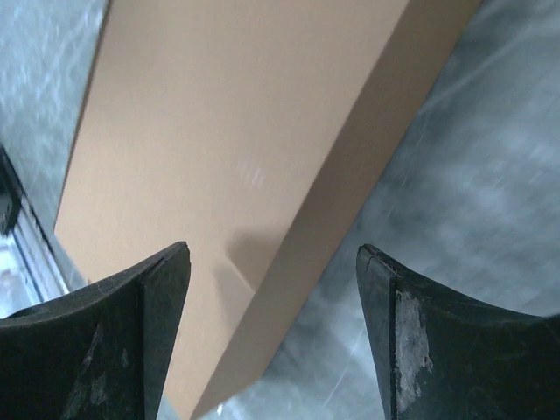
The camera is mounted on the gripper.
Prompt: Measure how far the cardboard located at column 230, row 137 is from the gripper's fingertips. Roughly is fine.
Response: roughly 5cm

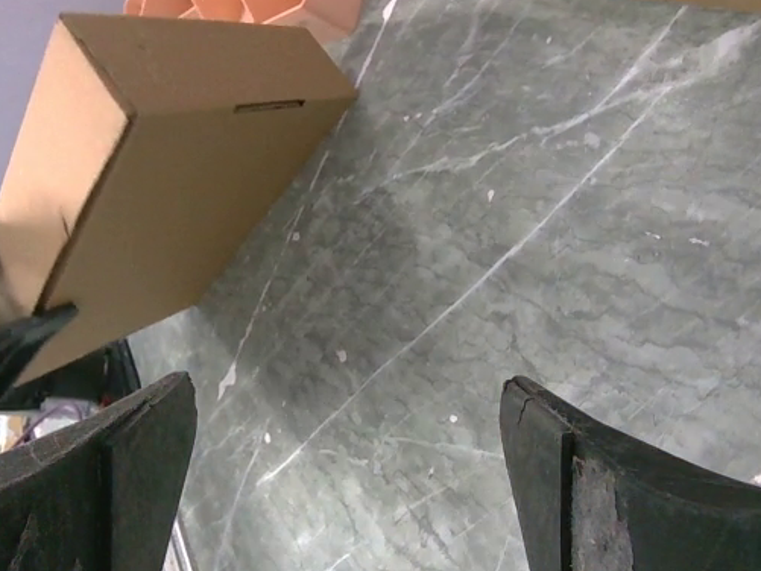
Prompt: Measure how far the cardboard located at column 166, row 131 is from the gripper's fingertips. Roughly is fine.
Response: roughly 19cm

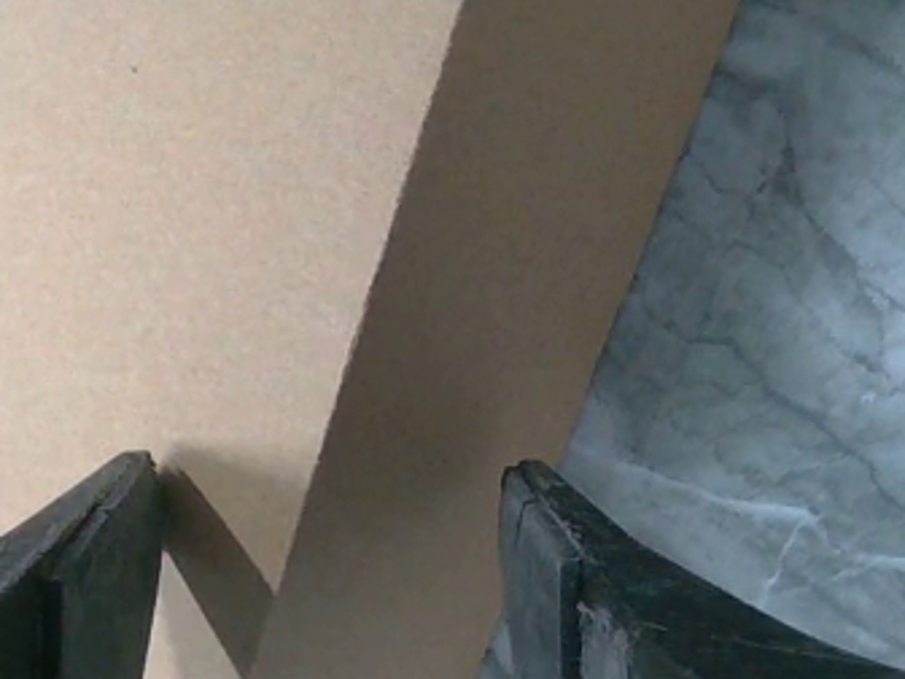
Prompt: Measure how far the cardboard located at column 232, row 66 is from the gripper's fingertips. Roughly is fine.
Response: roughly 6cm

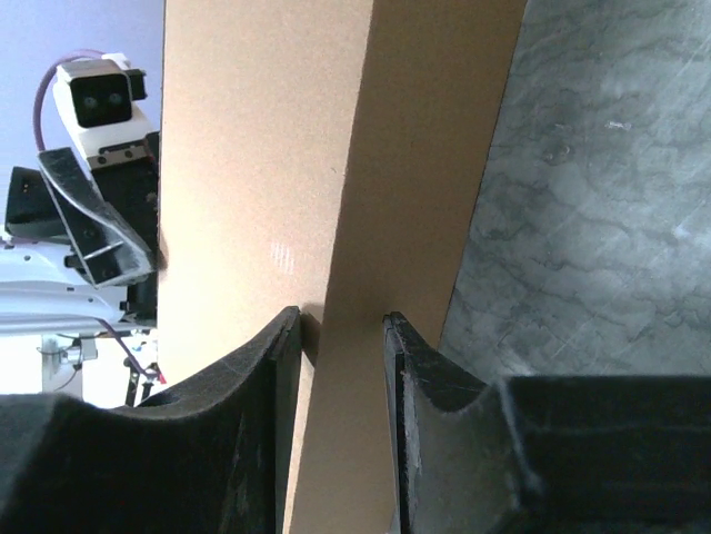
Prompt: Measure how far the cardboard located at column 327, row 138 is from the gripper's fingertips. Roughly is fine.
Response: roughly 6cm

